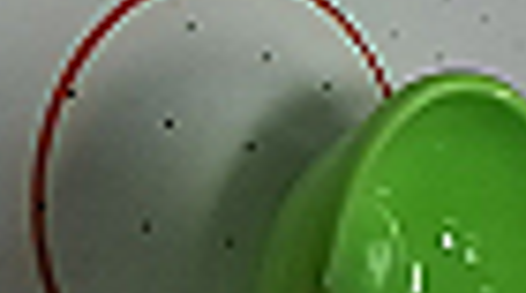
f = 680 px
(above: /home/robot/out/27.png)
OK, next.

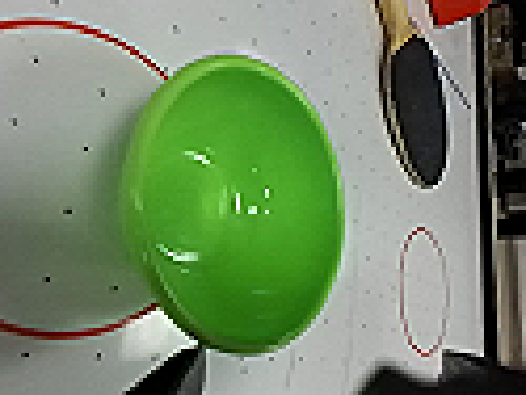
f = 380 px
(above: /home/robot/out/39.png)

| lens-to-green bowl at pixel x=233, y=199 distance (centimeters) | 17.7 |
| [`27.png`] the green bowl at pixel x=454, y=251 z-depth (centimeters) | 20.9 |
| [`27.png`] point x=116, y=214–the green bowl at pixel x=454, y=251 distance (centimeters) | 10.4 |
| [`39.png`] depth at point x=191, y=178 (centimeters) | 16.8 |
